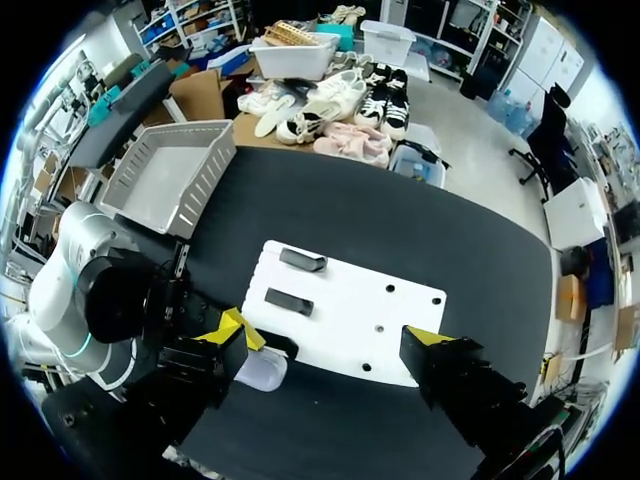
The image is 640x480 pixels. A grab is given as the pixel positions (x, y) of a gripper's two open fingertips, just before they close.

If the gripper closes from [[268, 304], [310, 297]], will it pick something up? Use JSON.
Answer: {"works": false, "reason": "finger_hits_object"}

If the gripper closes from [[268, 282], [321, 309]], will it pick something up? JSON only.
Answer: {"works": true}

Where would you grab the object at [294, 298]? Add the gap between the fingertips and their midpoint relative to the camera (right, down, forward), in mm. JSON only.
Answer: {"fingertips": [[286, 316], [295, 288]], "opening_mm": 42, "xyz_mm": [-47, 72, 287]}

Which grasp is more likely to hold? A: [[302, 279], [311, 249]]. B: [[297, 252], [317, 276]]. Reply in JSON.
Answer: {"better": "A", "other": "finger_hits_object"}

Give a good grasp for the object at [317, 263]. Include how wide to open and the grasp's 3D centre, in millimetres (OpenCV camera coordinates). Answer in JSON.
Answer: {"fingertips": [[299, 277], [308, 249]], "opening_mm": 42, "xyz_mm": [-29, 18, 303]}

